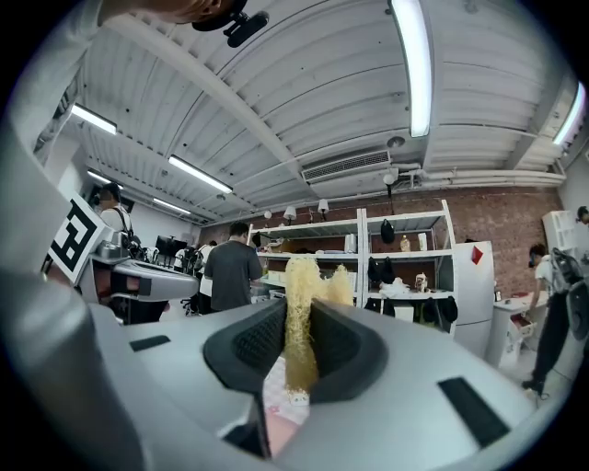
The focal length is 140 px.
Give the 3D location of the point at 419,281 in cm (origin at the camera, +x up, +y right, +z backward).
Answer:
(-49.4, 117.9, -106.8)

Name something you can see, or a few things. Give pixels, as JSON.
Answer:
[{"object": "sponge", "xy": [300, 317]}]

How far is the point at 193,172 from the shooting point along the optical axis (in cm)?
176.9

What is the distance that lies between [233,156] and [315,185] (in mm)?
1441

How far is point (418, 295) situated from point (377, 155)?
5.390ft

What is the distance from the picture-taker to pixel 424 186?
155.1 centimetres

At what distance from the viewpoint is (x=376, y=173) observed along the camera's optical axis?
1.65 metres

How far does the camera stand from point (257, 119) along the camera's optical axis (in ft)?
4.34

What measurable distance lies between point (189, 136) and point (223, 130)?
63.1 centimetres

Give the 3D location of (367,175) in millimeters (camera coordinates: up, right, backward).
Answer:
(770, 938, -1720)

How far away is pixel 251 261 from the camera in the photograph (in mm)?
1174

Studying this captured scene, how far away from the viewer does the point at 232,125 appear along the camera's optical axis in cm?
144.4

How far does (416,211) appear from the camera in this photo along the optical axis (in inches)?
67.33

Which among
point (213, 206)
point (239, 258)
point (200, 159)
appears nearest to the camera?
point (239, 258)

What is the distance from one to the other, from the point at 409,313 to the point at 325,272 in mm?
1006

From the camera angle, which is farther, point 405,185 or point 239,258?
point 405,185

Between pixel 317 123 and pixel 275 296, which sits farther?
pixel 275 296

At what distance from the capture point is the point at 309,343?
0.304 feet
